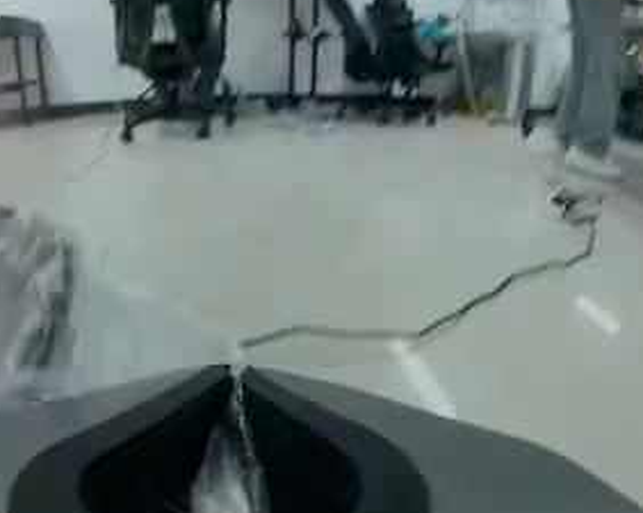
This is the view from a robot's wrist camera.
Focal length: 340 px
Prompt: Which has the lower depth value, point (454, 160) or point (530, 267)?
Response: point (530, 267)

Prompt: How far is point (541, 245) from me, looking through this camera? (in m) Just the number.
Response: 0.76

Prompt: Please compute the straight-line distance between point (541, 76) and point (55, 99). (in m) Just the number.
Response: 5.20

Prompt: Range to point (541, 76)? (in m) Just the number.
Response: 3.62

